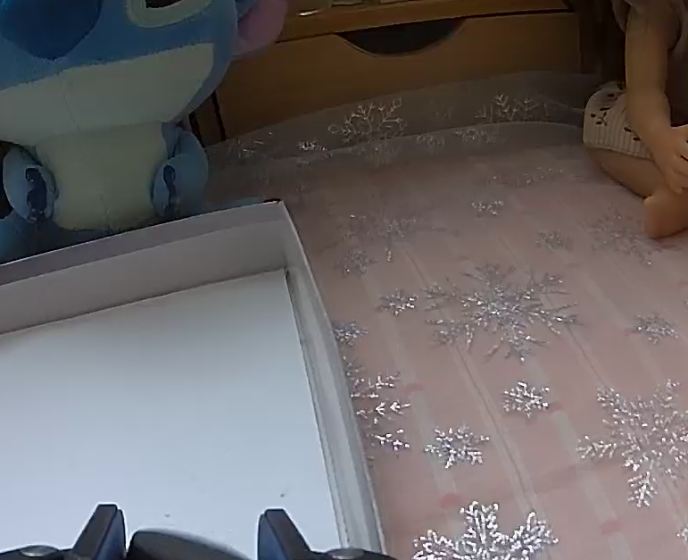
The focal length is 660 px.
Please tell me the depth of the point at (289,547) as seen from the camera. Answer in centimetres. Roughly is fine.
10 cm, roughly.
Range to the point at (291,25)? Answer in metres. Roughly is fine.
0.37 m, roughly.
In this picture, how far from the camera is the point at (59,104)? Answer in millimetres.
Close to 256 mm.
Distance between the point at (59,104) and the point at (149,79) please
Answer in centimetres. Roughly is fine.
roughly 4 cm
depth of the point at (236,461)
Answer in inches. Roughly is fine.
Roughly 8 in from the viewpoint.
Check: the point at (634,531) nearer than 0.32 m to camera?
Yep.
